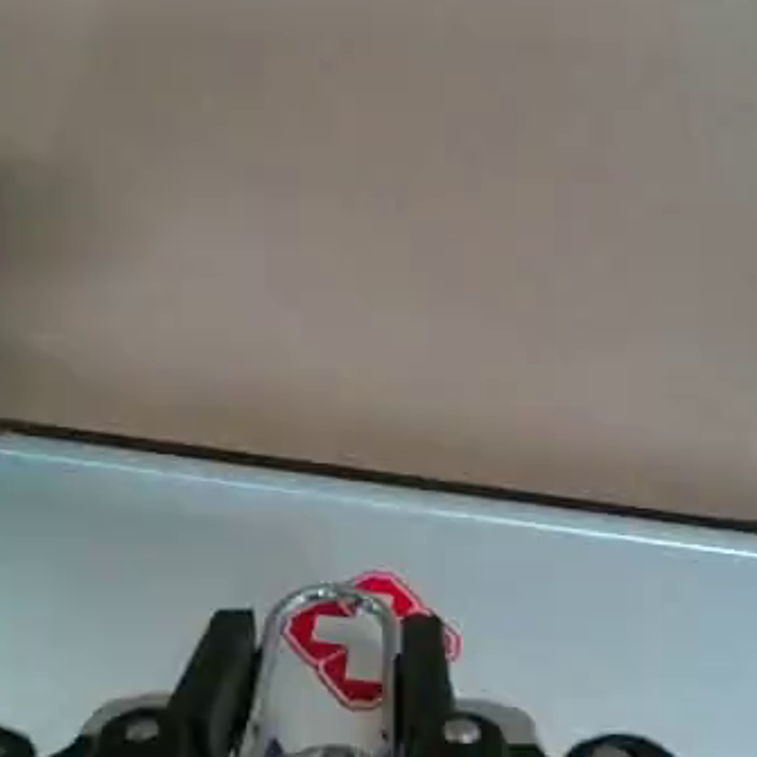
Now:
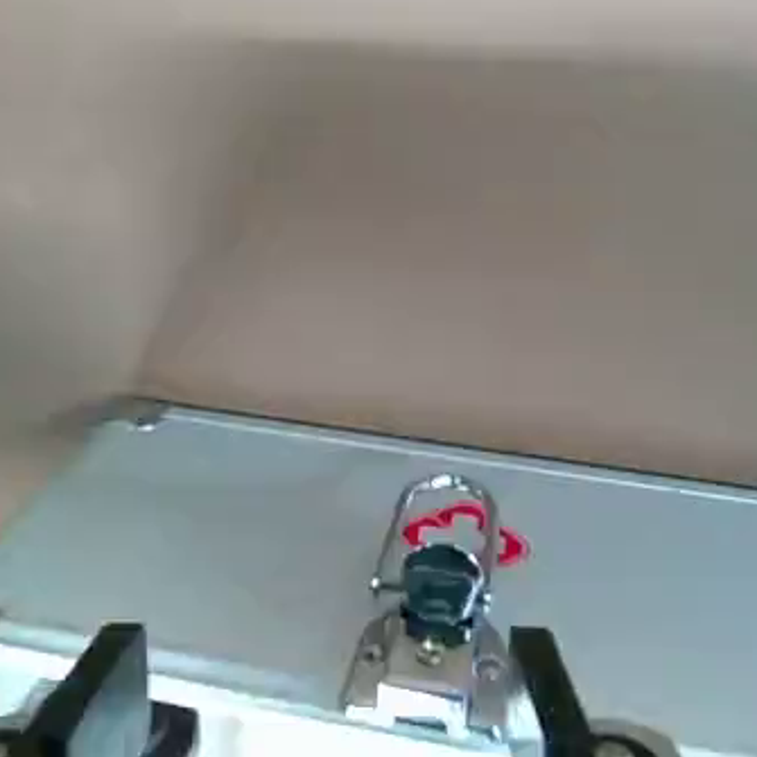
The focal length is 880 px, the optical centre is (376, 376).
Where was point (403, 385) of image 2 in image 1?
[297, 406]
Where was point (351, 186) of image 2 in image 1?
[219, 148]
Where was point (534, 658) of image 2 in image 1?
on the gripper
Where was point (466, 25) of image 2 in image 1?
out of view
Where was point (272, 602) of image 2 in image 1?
hidden
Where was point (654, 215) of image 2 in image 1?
[619, 189]
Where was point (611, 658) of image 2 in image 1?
out of view
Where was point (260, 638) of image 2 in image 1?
out of view
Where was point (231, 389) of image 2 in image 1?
[79, 411]
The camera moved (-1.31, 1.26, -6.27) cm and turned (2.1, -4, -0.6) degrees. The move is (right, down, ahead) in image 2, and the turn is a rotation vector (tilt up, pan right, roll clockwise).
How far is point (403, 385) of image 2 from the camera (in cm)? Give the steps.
In image 1: (297, 406)
Lens distortion: small
Without the rotation = (297, 406) rotated by (-2.1, 4, 0.6) degrees = (358, 438)
Shift in y = 438 − 385 = 53 px
Pixels from centre = 438 − 376 = 62 px
Depth = (focal length × move down − pixels from centre × move ahead) / shift = (880 × 1.26 − 62 × (-6.27)) / 53 = (1108.8 − (-388.74)) / 53 = 1497.54 / 53 = 28.3 cm
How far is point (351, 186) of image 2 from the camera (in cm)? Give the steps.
In image 1: (219, 148)
Lens distortion: small
Without the rotation = (219, 148) rotated by (-2.1, 4, 0.6) degrees = (285, 183)
Shift in x = 285 − 351 = -66 px
Pixels from centre = 285 − 376 = -91 px
Depth = (focal length × move right − pixels from centre × move ahead) / shift = (880 × (-1.31) − (-91) × (-6.27)) / (-66) = (-1152.8 − 570.57) / (-66) = -1723.37 / (-66) = 26.1 cm
